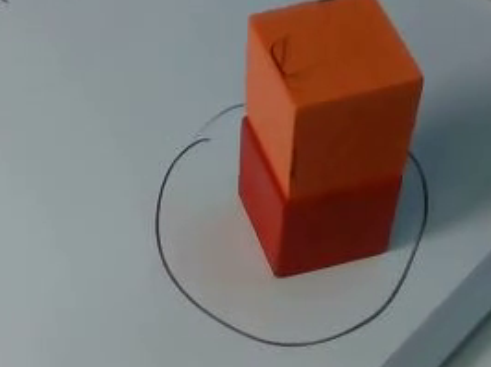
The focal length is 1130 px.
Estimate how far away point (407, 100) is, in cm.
41.0
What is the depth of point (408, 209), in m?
0.502
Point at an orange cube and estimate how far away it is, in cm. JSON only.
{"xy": [333, 76], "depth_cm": 40.5}
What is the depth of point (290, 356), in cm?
45.7
